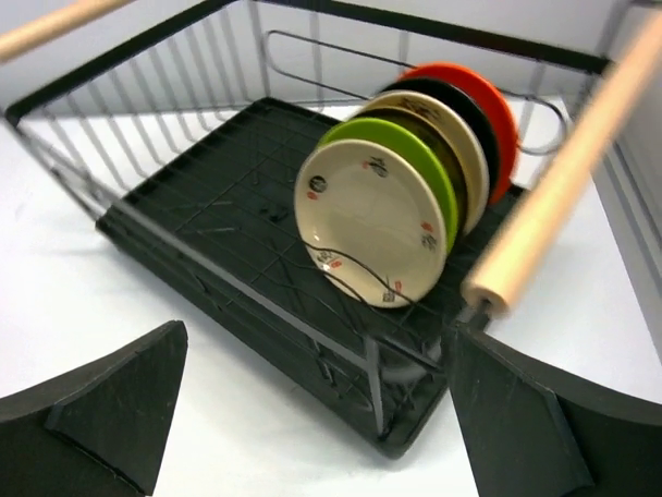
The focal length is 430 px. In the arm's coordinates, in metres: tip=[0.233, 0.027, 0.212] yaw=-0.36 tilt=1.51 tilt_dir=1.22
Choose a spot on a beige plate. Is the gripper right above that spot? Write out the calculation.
Beige plate: at (365, 206)
Going straight down, the gripper lands at: (368, 474)
Gap right in the picture ≈ 0.020 m
Gap up in the picture ≈ 0.196 m
Picture right, in the arm's axes = (cos(yaw), sin(yaw)) = (cos(-0.36), sin(-0.36)) = (0.936, -0.352)
Picture up, in the arm's axes = (-sin(yaw), cos(yaw)) = (0.352, 0.936)
Move = gap right × picture right + gap up × picture up = 0.020 × (0.936, -0.352) + 0.196 × (0.352, 0.936) = (0.088, 0.176) m
Target = tip + move = (0.233, 0.027) + (0.088, 0.176) = (0.321, 0.203) m
Distance to move = √(0.088² + 0.176²) = 0.197 m
Lined up (within 0.02 m)? 0.197 ≥ 0.02, so no
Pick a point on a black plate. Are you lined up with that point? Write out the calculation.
Black plate: at (442, 92)
Going straight down, the gripper lands at: (368, 474)
Gap right in the picture ≈ 0.097 m
Gap up in the picture ≈ 0.264 m
Picture right, in the arm's axes = (cos(yaw), sin(yaw)) = (cos(-0.36), sin(-0.36)) = (0.936, -0.352)
Picture up, in the arm's axes = (-sin(yaw), cos(yaw)) = (0.352, 0.936)
Move = gap right × picture right + gap up × picture up = 0.097 × (0.936, -0.352) + 0.264 × (0.352, 0.936) = (0.184, 0.213) m
Target = tip + move = (0.233, 0.027) + (0.184, 0.213) = (0.417, 0.240) m
Distance to move = √(0.184² + 0.213²) = 0.281 m
Lined up (within 0.02 m)? 0.281 ≥ 0.02, so no
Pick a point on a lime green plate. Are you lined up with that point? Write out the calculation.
Lime green plate: at (384, 133)
Going straight down, the gripper lands at: (368, 474)
Gap right in the picture ≈ 0.043 m
Gap up in the picture ≈ 0.220 m
Picture right, in the arm's axes = (cos(yaw), sin(yaw)) = (cos(-0.36), sin(-0.36)) = (0.936, -0.352)
Picture up, in the arm's axes = (-sin(yaw), cos(yaw)) = (0.352, 0.936)
Move = gap right × picture right + gap up × picture up = 0.043 × (0.936, -0.352) + 0.220 × (0.352, 0.936) = (0.118, 0.191) m
Target = tip + move = (0.233, 0.027) + (0.118, 0.191) = (0.351, 0.218) m
Distance to move = √(0.118² + 0.191²) = 0.225 m
Lined up (within 0.02 m)? 0.225 ≥ 0.02, so no
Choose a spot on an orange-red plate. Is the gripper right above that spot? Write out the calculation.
Orange-red plate: at (464, 79)
Going straight down, the gripper lands at: (368, 474)
Gap right in the picture ≈ 0.118 m
Gap up in the picture ≈ 0.280 m
Picture right, in the arm's axes = (cos(yaw), sin(yaw)) = (cos(-0.36), sin(-0.36)) = (0.936, -0.352)
Picture up, in the arm's axes = (-sin(yaw), cos(yaw)) = (0.352, 0.936)
Move = gap right × picture right + gap up × picture up = 0.118 × (0.936, -0.352) + 0.280 × (0.352, 0.936) = (0.209, 0.221) m
Target = tip + move = (0.233, 0.027) + (0.209, 0.221) = (0.442, 0.248) m
Distance to move = √(0.209² + 0.221²) = 0.304 m
Lined up (within 0.02 m)? 0.304 ≥ 0.02, so no
